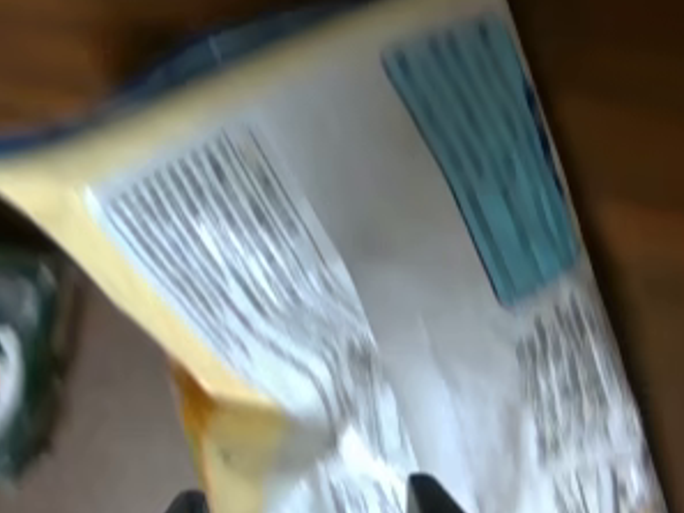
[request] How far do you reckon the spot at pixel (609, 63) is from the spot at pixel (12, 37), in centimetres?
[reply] 16.4
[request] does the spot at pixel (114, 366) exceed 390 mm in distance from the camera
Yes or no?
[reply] No.
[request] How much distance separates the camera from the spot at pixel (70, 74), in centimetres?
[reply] 20.7
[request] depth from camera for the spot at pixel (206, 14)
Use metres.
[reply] 0.205
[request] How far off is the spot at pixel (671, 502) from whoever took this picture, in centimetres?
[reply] 21.4
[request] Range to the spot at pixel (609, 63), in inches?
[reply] 8.0
